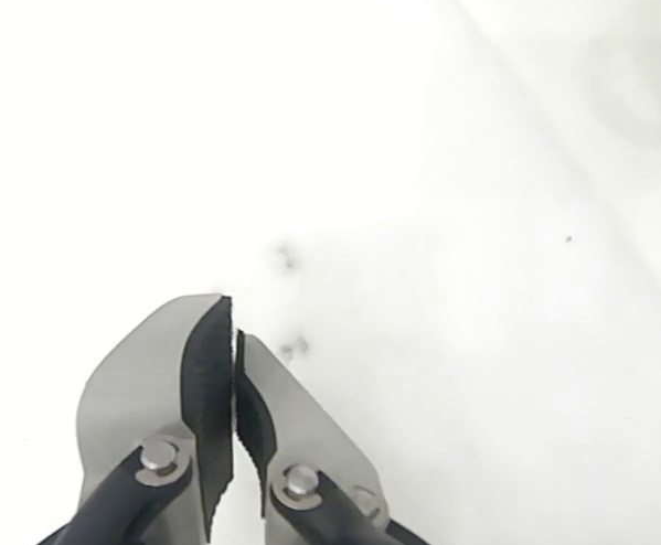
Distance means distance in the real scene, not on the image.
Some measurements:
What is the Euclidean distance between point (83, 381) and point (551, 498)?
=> 6.1 inches.
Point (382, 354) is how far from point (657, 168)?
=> 3.5 inches.
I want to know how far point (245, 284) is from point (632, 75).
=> 4.9 inches.
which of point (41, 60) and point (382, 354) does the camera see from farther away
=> Point (41, 60).
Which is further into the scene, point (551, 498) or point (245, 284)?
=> Point (245, 284).
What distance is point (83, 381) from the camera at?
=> 7.0 inches.
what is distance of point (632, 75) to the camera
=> 6.3 inches.
